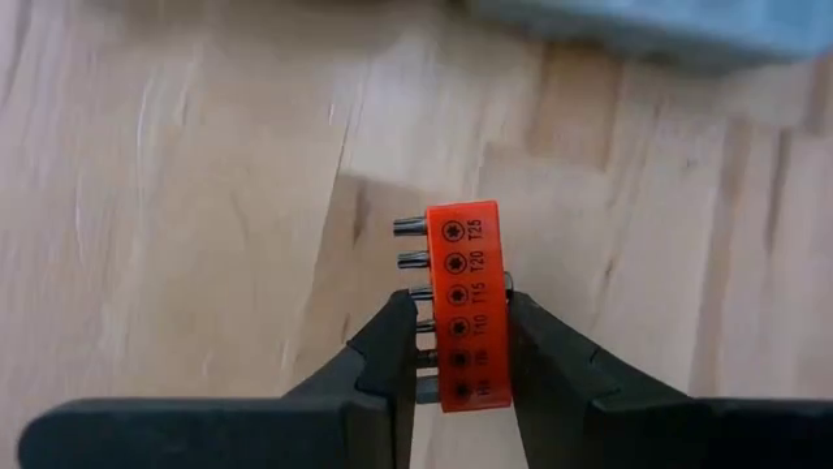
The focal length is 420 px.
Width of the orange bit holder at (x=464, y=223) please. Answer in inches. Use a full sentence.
Width-wise, the orange bit holder at (x=464, y=223) comes in at 0.7in.
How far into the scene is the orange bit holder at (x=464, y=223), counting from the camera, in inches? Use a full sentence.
In this image, the depth of the orange bit holder at (x=464, y=223) is roughly 4.0in.
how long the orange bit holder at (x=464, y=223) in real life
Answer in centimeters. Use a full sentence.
In the real world, the longest dimension of the orange bit holder at (x=464, y=223) is about 4.8cm.
